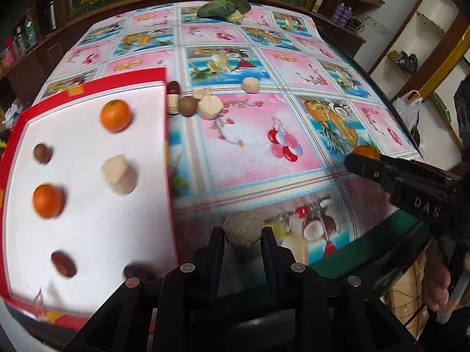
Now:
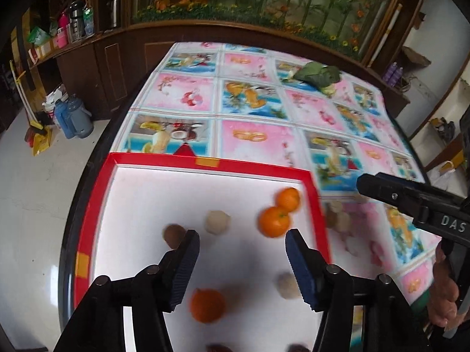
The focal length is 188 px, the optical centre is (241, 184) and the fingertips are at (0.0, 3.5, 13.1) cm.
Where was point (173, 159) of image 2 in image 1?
[55, 100]
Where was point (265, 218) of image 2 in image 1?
[103, 113]
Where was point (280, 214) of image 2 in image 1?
[111, 103]
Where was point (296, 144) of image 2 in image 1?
[172, 59]
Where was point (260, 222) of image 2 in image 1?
[103, 120]
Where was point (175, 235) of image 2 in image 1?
[41, 151]
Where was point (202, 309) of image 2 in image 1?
[39, 201]
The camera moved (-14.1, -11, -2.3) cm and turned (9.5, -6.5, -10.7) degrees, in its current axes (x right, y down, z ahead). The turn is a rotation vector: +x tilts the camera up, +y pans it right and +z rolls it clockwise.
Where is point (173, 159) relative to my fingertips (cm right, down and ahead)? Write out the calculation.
In image 1: (55, 100)
Lens distortion: too large to triangulate
Estimated depth ≈ 21.4 cm
Right of the camera ≈ -8.2 cm
Down from the camera ≈ -3.0 cm
From the fingertips = (right, down, depth) − fingertips = (-8.2, -3.0, 21.4) − (0.0, 3.5, 13.1) = (-8.2, -6.5, 8.3) cm
Would closing now pinch that exact spot? no
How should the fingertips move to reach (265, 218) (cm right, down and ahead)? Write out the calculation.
In image 1: (103, 113)
Lens distortion: too large to triangulate
Estimated depth ≈ 19.6 cm
Right of the camera = (x − centre x) × depth ÷ focal length = (265 − 241) × 19.6 ÷ 188 = 2.5 cm
Down from the camera = (y − centre y) × depth ÷ focal length = (218 − 184) × 19.6 ÷ 188 = 3.5 cm
From the fingertips = (right, down, depth) − fingertips = (2.5, 3.5, 19.6) − (0.0, 3.5, 13.1) = (2.5, 0.0, 6.5) cm
Would closing now pinch that exact spot? no
